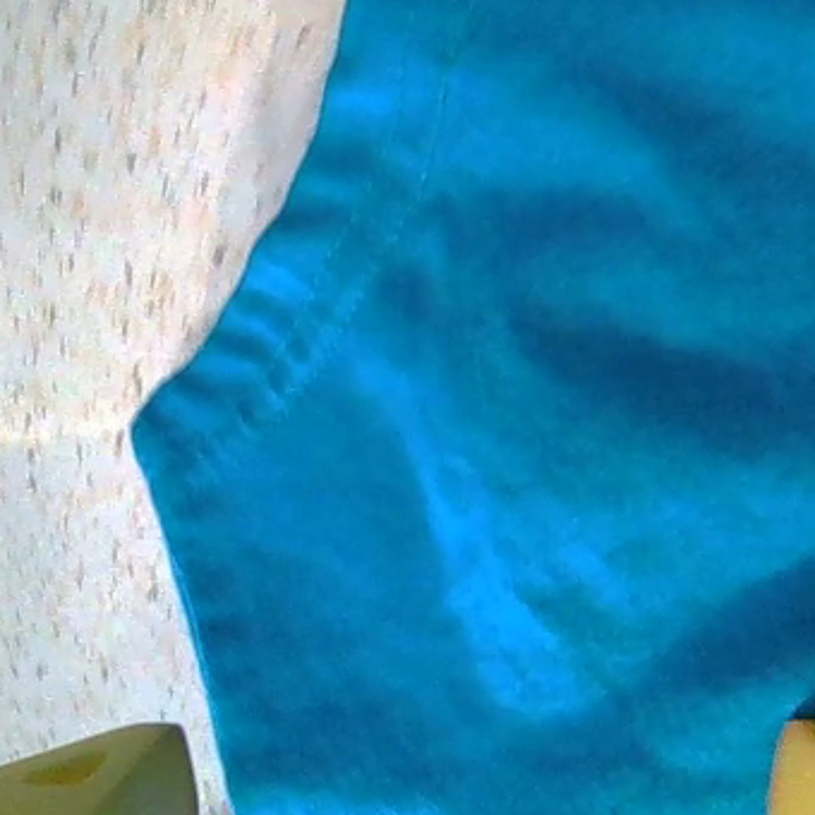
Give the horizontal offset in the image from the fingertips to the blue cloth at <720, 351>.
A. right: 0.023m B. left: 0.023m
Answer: A
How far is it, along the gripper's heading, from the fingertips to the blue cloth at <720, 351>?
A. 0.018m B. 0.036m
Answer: A
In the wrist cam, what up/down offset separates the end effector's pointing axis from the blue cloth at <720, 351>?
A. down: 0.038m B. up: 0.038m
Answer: B
